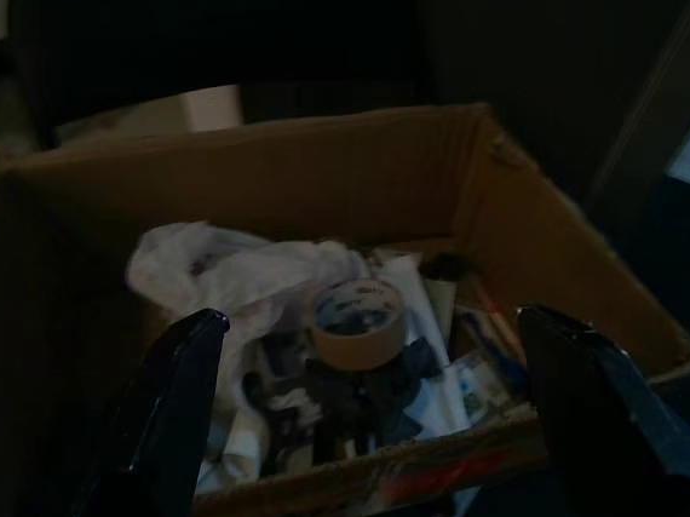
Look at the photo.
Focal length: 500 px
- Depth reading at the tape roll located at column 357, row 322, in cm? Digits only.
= 41.0
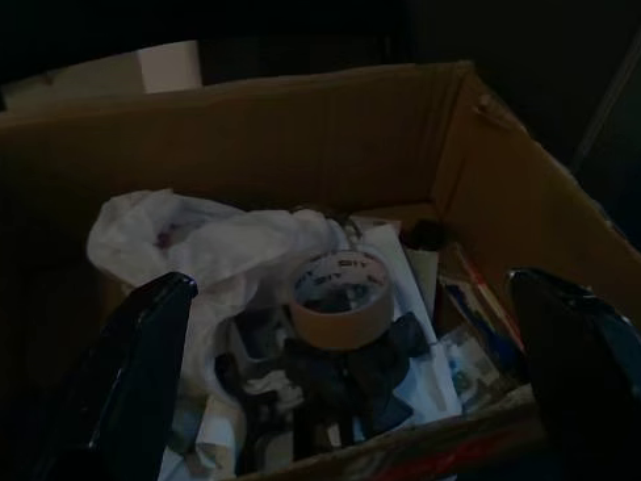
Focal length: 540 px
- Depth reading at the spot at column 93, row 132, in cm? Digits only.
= 40.8
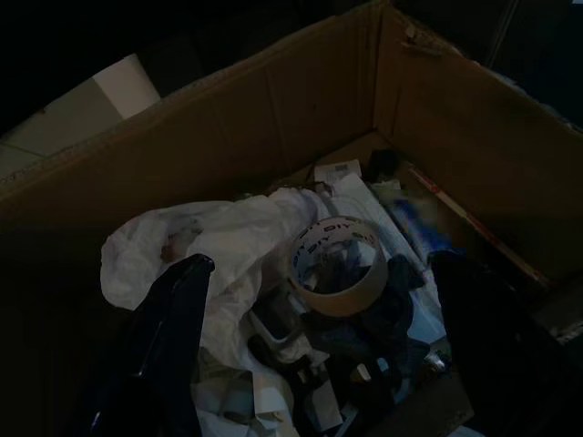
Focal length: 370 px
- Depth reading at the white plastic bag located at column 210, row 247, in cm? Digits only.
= 29.1
